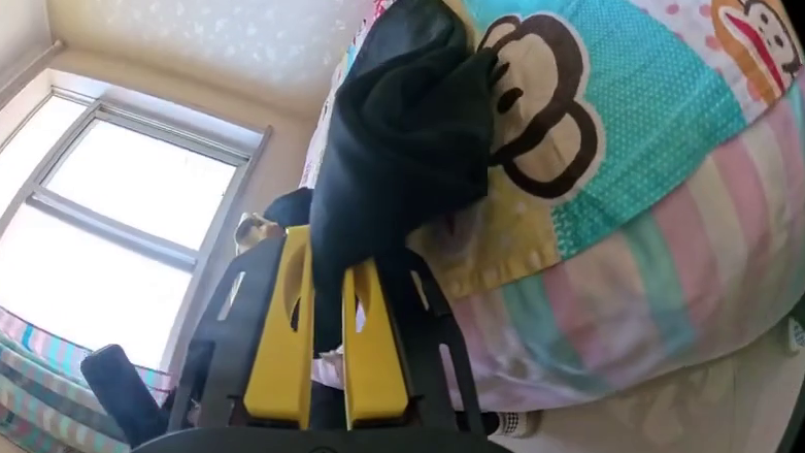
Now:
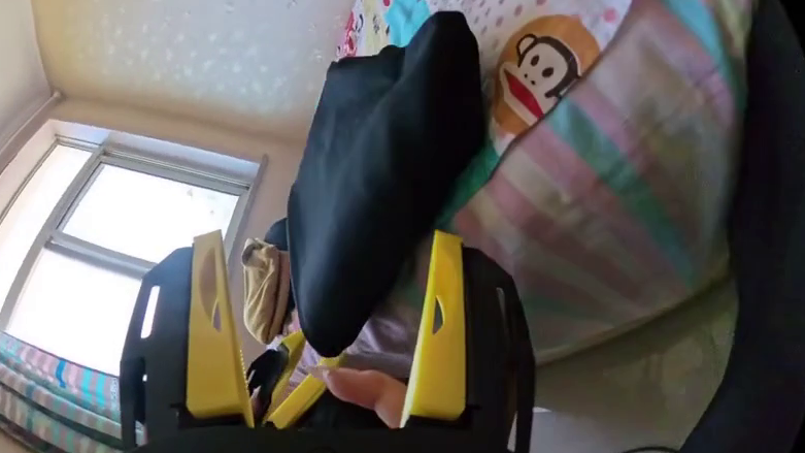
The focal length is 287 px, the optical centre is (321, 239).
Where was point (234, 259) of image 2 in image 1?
[226, 235]
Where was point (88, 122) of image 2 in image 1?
[86, 74]
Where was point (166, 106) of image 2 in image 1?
[171, 65]
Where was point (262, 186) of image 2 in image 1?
[263, 158]
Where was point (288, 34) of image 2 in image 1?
[311, 0]
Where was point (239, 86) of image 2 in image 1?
[251, 50]
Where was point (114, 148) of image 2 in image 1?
[111, 104]
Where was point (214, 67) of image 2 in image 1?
[228, 27]
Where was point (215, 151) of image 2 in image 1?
[218, 116]
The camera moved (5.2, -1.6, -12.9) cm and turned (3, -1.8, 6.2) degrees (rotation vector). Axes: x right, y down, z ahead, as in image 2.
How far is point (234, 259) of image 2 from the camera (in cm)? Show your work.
Same point in image 1: (226, 235)
Lens distortion: small
Corrected for the turn = (226, 235) rotated by (-3, 1.8, -6.2) degrees = (237, 260)
Shift in x = 237 - 234 = 3 px, too small to triangulate
Depth ~ 167.2 cm
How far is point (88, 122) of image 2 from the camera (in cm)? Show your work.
Same point in image 1: (86, 74)
Lens distortion: too large to triangulate
Depth ~ 184.8 cm
